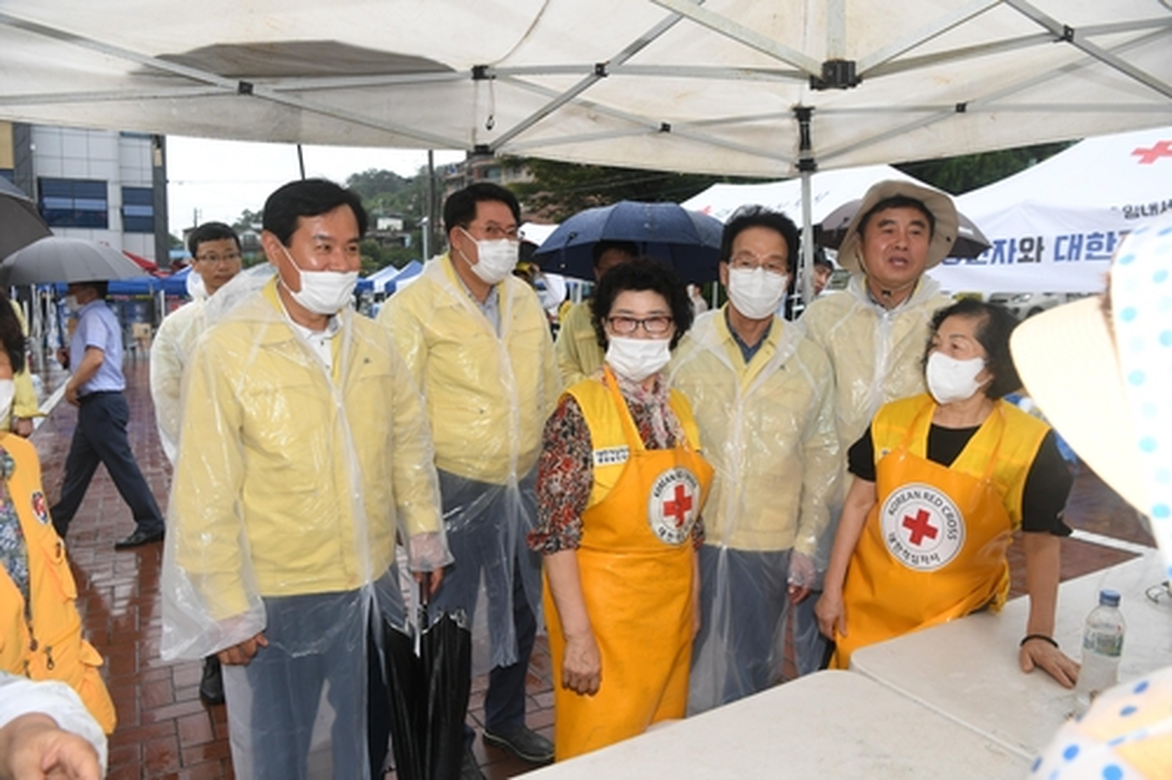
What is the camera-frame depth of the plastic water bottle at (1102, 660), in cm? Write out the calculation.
Opposite edges: (1101, 589), (1085, 711)
True span parallel to the image plane ≈ 25.0 cm
Span in pixels = sqrt((1101 - 1085)^2 + (711 - 589)^2) = 123 px
Focal length ≈ 790 px
Distance from the camera = focal length * true span / span in pixels = 790 * 25.0 / 123 = 160.6 cm
